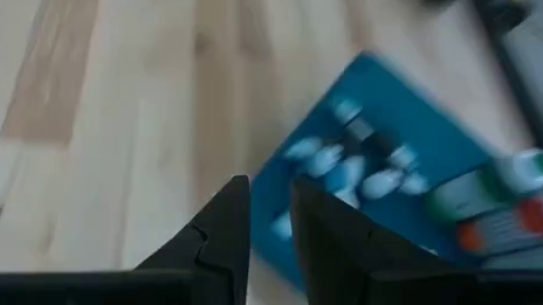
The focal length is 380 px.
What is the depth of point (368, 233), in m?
0.071
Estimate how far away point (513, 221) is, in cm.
29.3
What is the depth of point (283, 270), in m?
0.259
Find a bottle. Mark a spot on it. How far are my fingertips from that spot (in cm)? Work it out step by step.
Where the fingertips would meet: at (269, 190), depth ≈ 10.9 cm
Bottle: at (516, 175), depth ≈ 26.9 cm
Ahead = object depth − fingertip depth = 26.9 − 10.9 = 16.0 cm
Right of the fingertips ≈ 19.3 cm
Down from the fingertips ≈ 1.7 cm
Total distance = √(ahead² + right² + down²) = √(16.0² + 19.3² + 1.7²) = 25.1 cm
